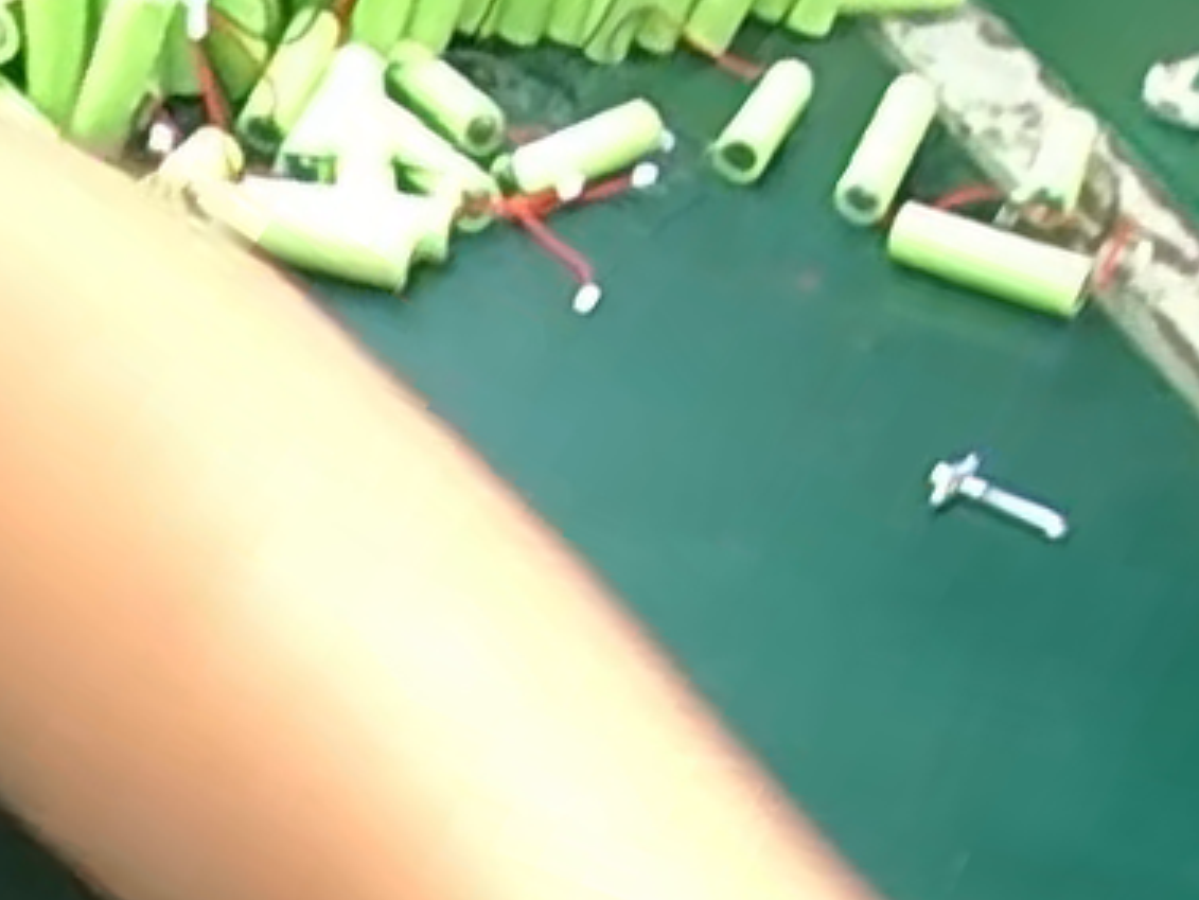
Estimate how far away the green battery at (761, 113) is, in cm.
53.8
